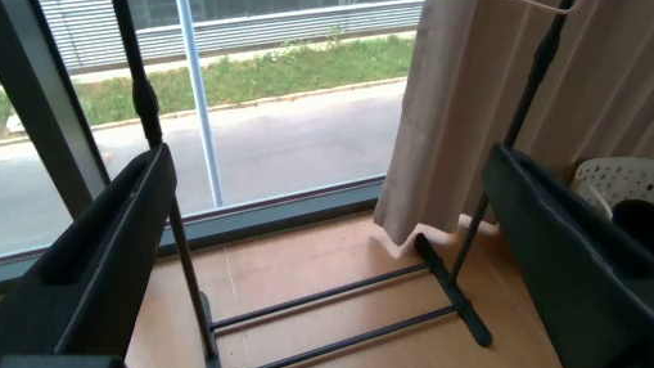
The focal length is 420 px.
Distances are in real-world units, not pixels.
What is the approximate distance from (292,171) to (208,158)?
0.303 metres

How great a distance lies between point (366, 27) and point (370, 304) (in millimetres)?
821

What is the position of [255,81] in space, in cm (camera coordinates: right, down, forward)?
(-21.1, -30.0, 121.1)

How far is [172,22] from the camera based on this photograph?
1.007 metres

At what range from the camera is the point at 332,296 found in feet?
4.300

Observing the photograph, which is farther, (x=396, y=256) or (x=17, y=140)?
(x=396, y=256)

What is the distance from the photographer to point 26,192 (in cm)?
113.4

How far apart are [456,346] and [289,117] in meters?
0.836

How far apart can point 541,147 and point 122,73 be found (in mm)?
1224

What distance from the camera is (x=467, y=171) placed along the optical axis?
1273 millimetres

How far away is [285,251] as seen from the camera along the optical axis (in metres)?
1.428

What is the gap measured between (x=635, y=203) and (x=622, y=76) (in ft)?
1.107

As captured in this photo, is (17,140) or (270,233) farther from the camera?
(270,233)

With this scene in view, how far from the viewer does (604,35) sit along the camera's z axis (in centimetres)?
105.0

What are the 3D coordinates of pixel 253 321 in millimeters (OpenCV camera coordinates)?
(-216, 403, 1230)

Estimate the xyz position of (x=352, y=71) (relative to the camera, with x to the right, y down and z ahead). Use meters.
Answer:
(0.078, -0.349, 1.296)

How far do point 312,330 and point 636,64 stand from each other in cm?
113.2

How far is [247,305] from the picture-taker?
1.268 meters

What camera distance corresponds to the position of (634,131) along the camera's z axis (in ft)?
4.458

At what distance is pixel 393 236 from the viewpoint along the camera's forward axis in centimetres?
142.5
